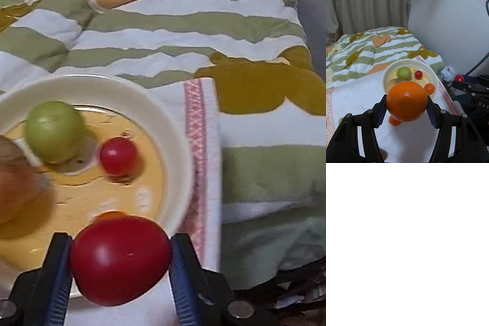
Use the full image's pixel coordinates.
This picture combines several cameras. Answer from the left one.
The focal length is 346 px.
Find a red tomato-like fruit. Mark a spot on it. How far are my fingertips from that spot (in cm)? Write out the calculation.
Where the fingertips would meet: pixel (121, 253), depth ≈ 12.9 cm
Red tomato-like fruit: pixel (120, 259), depth ≈ 10.3 cm
Forward = object depth − fingertip depth = 10.3 − 12.9 = -2.6 cm
Right of the fingertips ≈ 0.0 cm
Down from the fingertips ≈ -0.5 cm
Distance = √(forward² + right² + down²) = √((-2.6)² + 0.0² + (-0.5)²) = 2.6 cm
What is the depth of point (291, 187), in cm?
40.8
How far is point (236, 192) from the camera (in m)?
0.43
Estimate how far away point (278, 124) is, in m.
0.41
